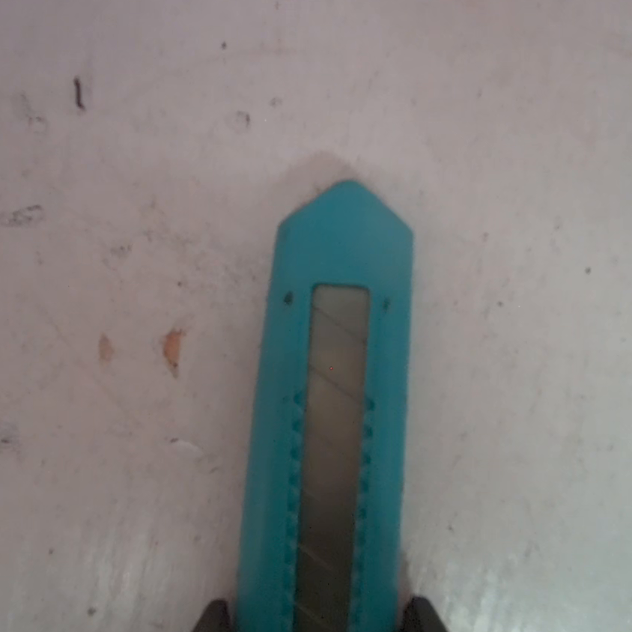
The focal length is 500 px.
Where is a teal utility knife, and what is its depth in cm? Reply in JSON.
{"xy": [316, 615], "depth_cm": 8.3}
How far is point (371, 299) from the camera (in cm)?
8.3
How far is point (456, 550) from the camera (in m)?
0.10
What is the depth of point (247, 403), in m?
0.10
